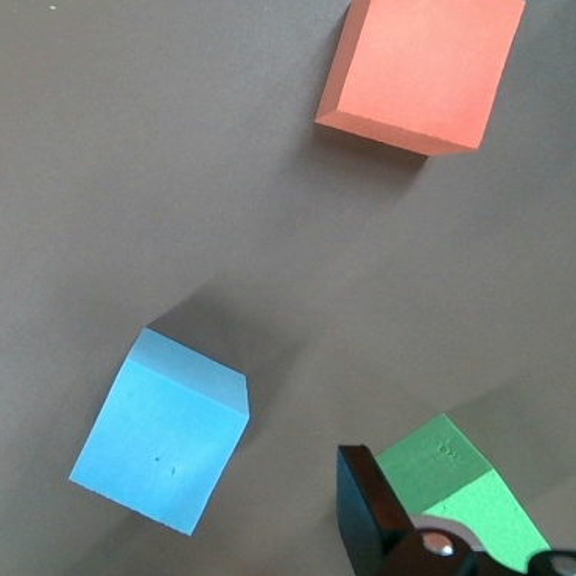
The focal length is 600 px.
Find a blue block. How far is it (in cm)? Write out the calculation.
Location: (173, 416)
Edge pixels: (130, 508), (202, 356)
Size in pixels = √((202 − 130)² + (508 − 356)²) = 168 px
True size ≈ 7.6 cm
Distance from the camera = focal length × true size ÷ size in pixels = 600 × 7.6 ÷ 168 = 27.1 cm
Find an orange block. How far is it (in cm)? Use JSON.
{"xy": [425, 41], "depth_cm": 23.8}
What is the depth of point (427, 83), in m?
0.239
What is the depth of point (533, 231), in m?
0.300
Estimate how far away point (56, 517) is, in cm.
32.4
